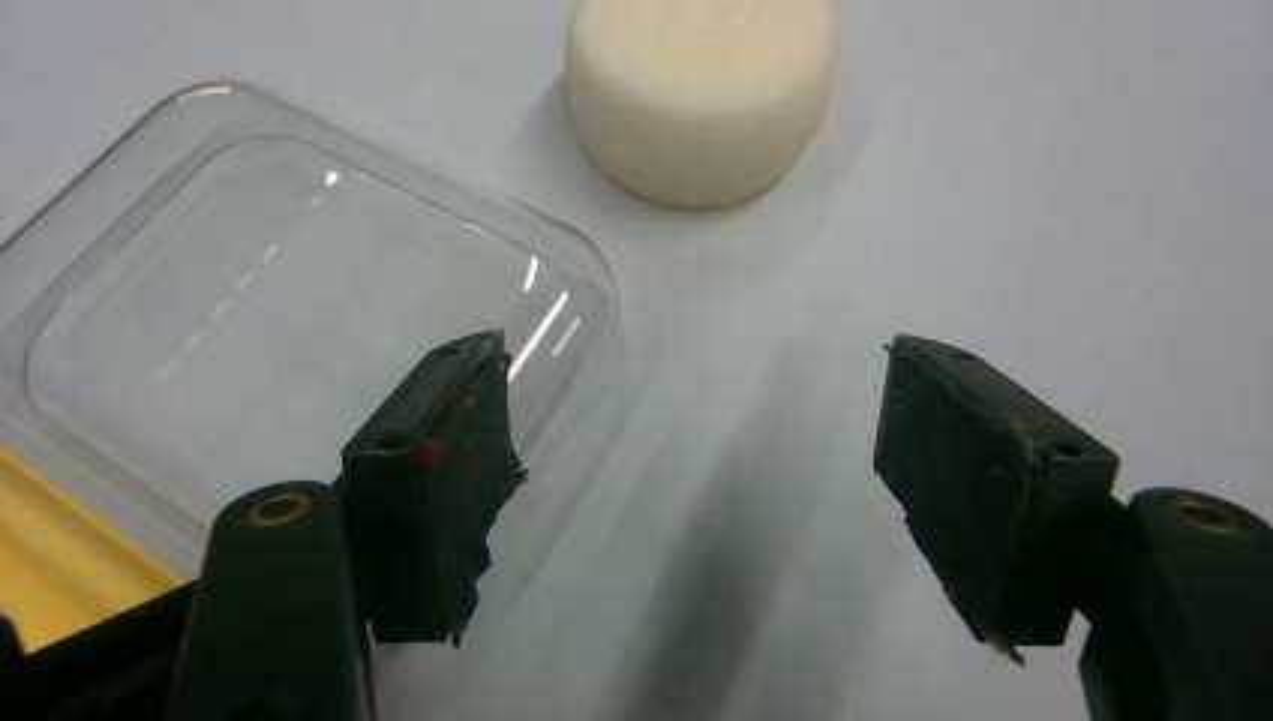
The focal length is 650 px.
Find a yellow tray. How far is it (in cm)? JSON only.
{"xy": [52, 554], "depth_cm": 13.5}
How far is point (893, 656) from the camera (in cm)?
12.9
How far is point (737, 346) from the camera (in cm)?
15.6
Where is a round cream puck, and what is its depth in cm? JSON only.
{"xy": [701, 88], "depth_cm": 13.9}
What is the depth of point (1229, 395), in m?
0.147
